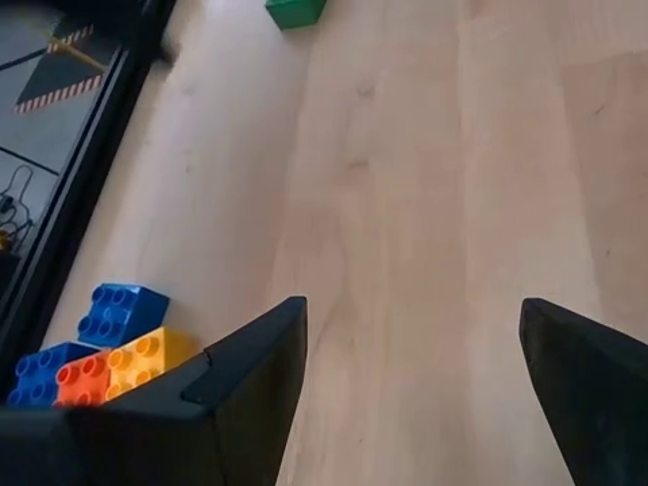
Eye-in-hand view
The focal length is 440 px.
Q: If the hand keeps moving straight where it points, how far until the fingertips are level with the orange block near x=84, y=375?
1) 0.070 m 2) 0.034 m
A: 1
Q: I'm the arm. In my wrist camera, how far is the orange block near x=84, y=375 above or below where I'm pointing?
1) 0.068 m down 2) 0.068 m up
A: 1
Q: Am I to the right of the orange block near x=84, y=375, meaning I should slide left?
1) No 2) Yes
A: 2
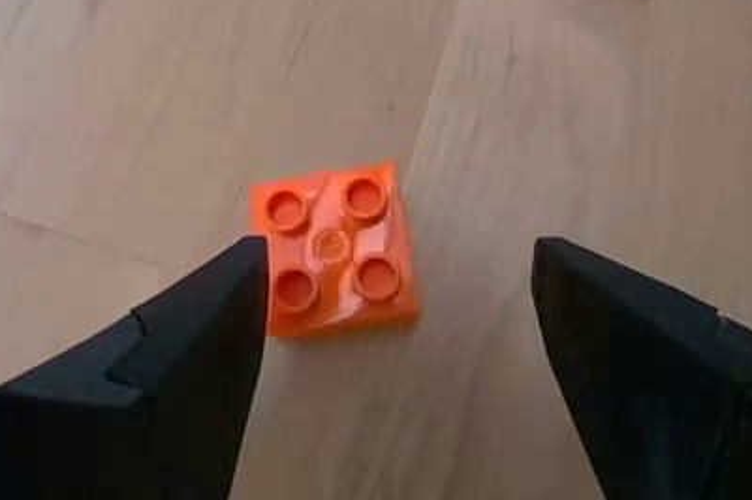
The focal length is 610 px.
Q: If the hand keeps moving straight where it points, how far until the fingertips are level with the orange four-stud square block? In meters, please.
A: 0.016 m
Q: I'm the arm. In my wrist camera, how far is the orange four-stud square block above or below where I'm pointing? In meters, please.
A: 0.004 m up
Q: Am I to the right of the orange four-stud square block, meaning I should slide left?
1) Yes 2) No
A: 1
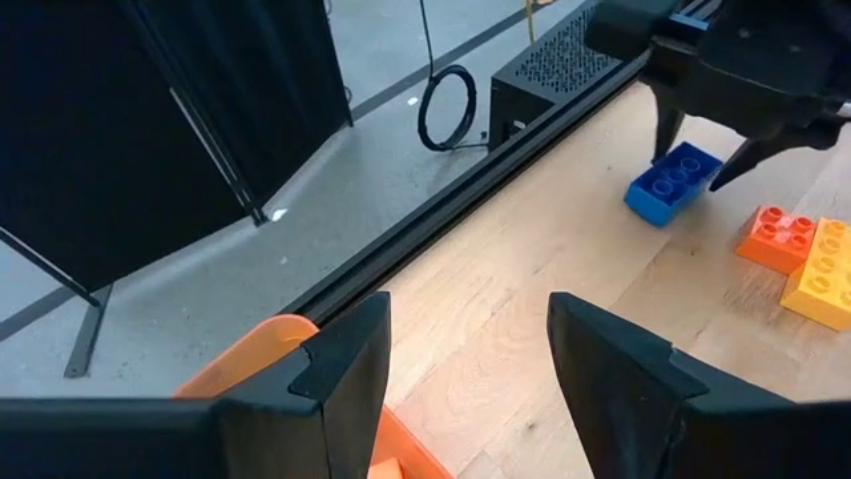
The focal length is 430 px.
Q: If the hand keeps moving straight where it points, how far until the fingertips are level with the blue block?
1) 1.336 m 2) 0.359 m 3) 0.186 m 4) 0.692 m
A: 3
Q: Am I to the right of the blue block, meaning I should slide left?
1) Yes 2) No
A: 2
